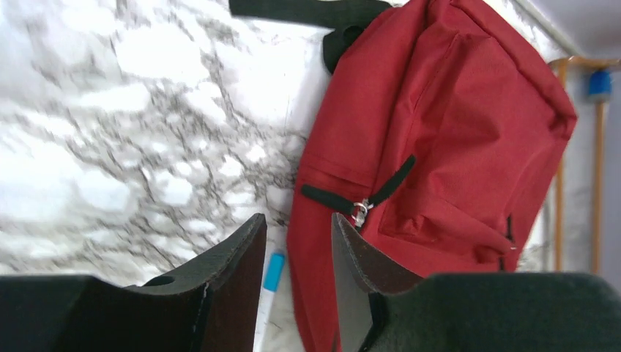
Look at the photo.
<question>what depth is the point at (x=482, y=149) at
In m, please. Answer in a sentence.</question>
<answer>From the lens, the point at (x=482, y=149) is about 0.253 meters away.</answer>
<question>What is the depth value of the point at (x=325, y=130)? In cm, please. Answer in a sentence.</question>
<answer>From the lens, the point at (x=325, y=130) is about 26.1 centimeters away.</answer>
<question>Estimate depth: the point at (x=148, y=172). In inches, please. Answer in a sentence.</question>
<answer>Seen from the camera, the point at (x=148, y=172) lies at a depth of 8.8 inches.</answer>
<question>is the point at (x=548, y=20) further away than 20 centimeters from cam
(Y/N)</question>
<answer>Y.</answer>
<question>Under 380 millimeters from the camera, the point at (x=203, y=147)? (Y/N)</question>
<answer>Y.</answer>
